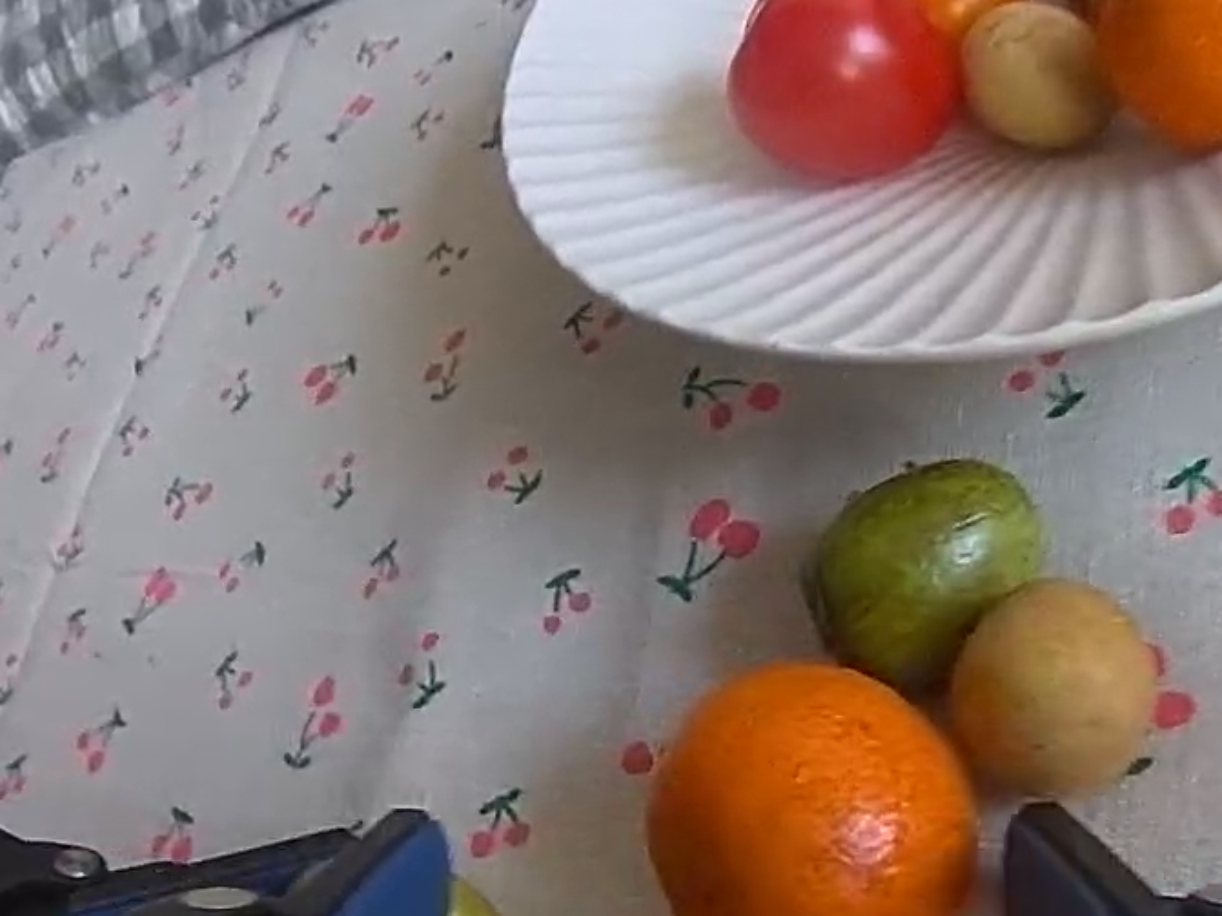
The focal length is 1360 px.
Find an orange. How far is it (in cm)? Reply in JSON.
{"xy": [813, 822], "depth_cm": 15.1}
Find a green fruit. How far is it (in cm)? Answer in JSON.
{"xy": [924, 550], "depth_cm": 17.9}
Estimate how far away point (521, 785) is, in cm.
21.6
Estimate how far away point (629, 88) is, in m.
0.255
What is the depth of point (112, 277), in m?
0.404
